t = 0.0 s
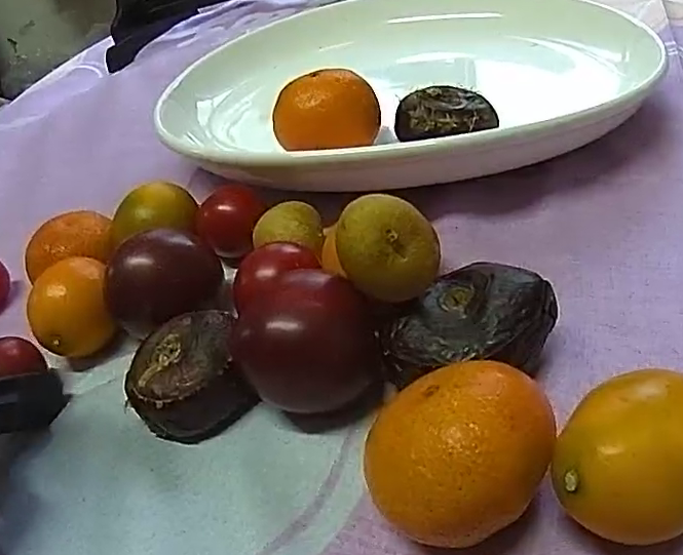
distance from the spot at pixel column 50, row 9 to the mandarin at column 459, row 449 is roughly 168.6 cm
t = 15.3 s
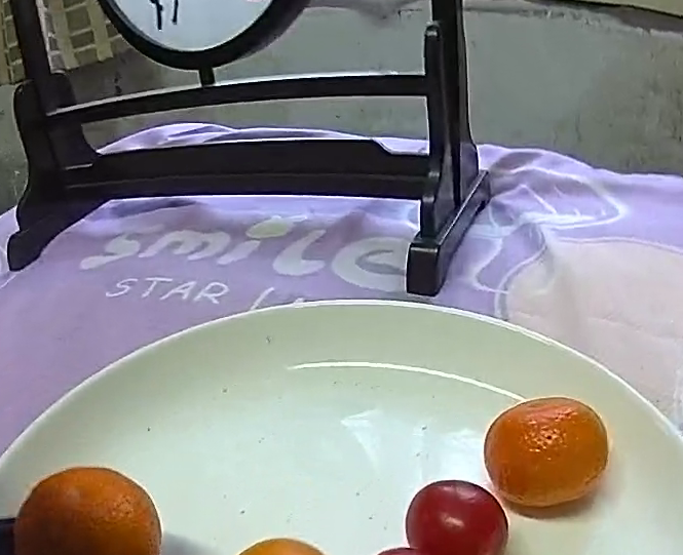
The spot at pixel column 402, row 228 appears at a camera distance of 41.3 cm.
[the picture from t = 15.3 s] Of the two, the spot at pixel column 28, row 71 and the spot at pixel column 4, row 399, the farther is the spot at pixel column 28, row 71.
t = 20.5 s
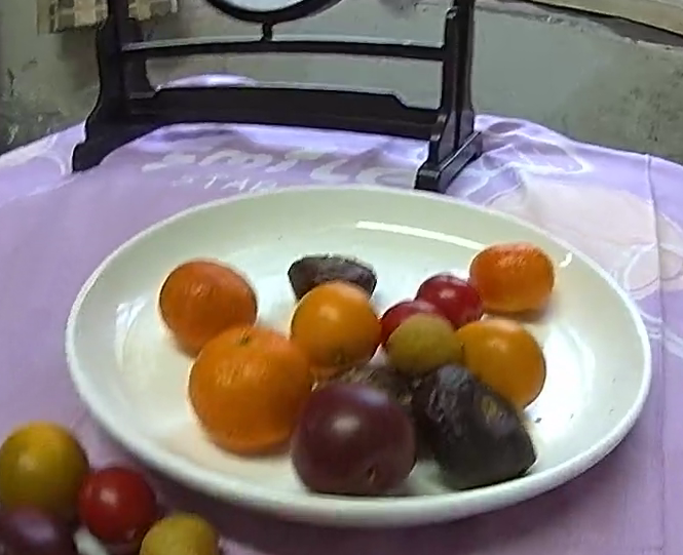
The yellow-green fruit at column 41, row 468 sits 18.9 cm from the camera.
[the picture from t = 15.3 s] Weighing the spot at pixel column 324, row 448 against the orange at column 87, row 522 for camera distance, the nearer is the orange at column 87, row 522.
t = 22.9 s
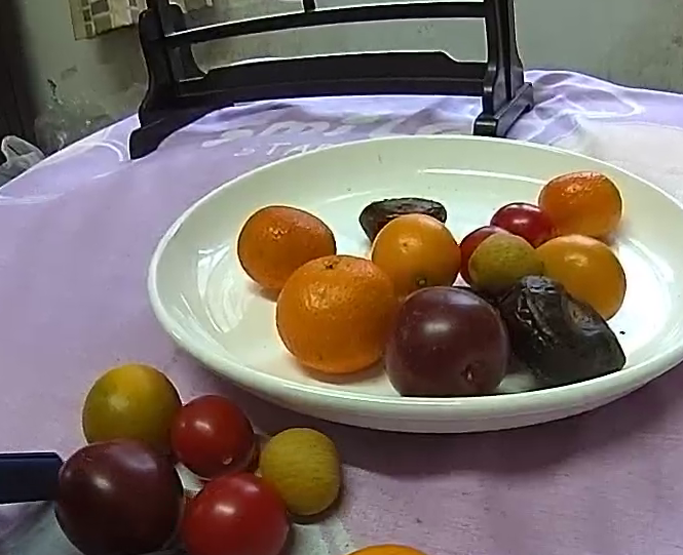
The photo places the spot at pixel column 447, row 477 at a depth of 19.0 cm.
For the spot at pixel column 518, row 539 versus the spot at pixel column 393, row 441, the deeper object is the spot at pixel column 393, row 441.
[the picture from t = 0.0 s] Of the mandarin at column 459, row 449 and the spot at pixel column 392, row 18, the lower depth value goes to the mandarin at column 459, row 449.
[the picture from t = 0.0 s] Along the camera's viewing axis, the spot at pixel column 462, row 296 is 16.0 cm out.
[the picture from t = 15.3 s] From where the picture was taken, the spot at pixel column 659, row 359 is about 26.3 cm away.
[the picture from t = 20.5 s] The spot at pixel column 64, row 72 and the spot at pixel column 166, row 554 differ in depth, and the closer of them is the spot at pixel column 166, row 554.
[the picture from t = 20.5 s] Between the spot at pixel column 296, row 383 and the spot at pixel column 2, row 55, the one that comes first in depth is the spot at pixel column 296, row 383.
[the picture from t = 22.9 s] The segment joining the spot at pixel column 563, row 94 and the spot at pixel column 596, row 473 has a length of 45.1 cm.
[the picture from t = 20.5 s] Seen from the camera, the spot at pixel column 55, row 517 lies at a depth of 18.2 cm.
